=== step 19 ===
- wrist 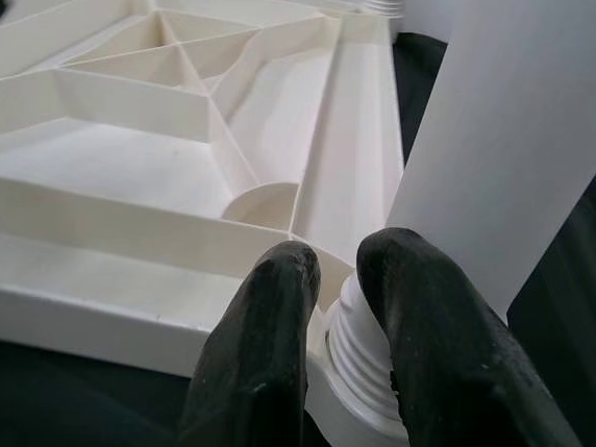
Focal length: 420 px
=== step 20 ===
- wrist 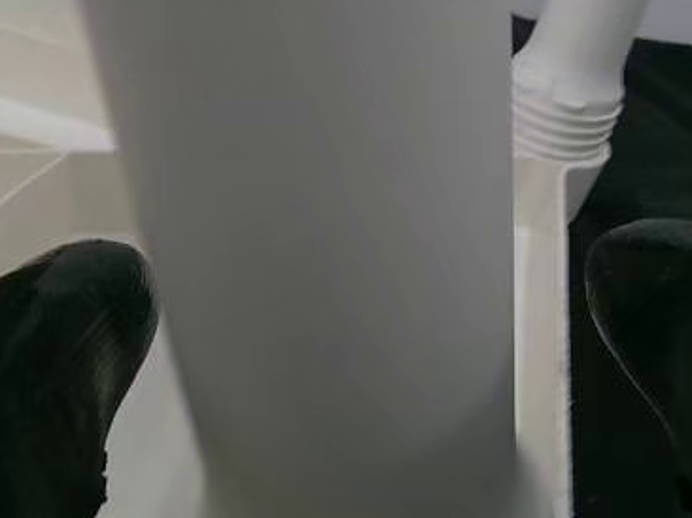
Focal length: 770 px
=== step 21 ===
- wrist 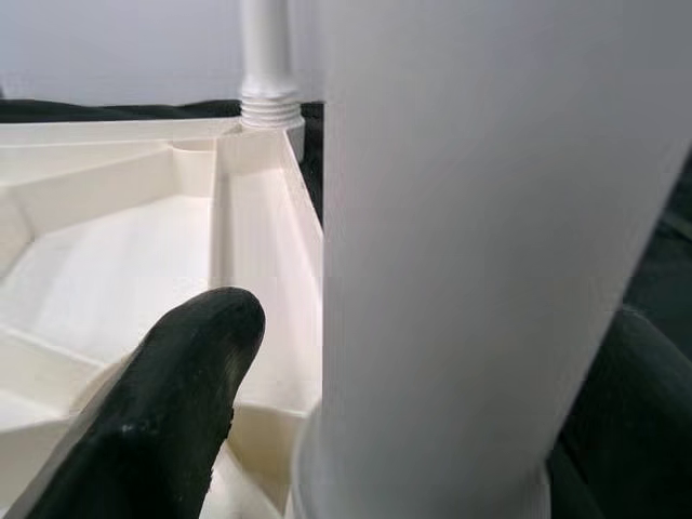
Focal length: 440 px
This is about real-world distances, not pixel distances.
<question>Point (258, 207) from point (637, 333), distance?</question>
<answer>About 26.6 cm</answer>
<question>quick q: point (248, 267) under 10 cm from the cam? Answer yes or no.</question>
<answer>No</answer>
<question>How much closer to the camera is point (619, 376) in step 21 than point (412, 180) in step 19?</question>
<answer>3.0 cm</answer>
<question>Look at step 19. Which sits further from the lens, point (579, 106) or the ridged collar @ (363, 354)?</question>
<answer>The ridged collar @ (363, 354)</answer>
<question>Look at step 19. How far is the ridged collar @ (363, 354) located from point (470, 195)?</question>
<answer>About 4.7 cm</answer>
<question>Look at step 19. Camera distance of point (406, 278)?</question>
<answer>About 7.6 cm</answer>
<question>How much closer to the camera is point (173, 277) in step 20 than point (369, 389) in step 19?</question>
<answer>2.4 cm</answer>
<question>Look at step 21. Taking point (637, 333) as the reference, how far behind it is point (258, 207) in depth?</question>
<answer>About 24.0 cm</answer>
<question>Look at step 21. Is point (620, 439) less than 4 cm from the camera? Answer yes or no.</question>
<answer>No</answer>
